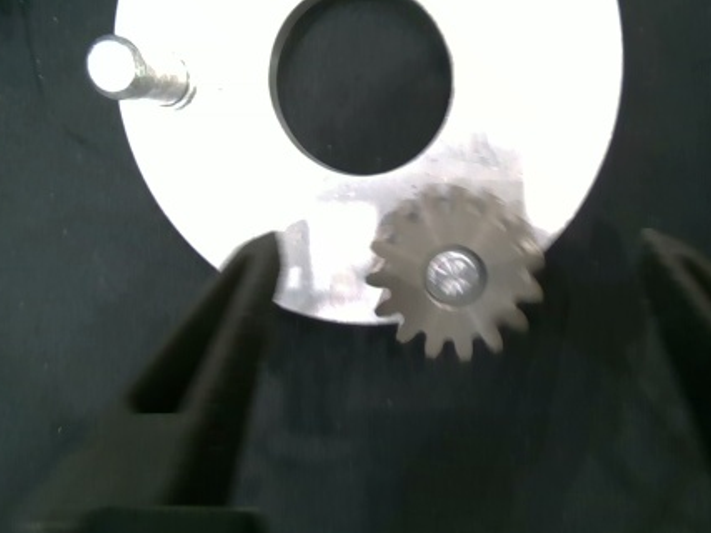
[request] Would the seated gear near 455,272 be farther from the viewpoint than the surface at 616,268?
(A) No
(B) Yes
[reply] (A) No
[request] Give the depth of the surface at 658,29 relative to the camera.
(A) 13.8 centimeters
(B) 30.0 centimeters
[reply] (A) 13.8 centimeters
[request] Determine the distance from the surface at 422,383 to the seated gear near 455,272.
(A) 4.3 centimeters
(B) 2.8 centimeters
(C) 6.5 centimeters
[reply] (C) 6.5 centimeters
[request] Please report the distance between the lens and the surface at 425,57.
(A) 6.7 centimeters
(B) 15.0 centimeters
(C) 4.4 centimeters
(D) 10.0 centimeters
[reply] (B) 15.0 centimeters
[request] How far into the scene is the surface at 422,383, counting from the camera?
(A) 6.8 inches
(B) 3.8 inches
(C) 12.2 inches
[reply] (A) 6.8 inches
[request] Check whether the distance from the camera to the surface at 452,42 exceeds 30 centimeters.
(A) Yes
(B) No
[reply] (B) No
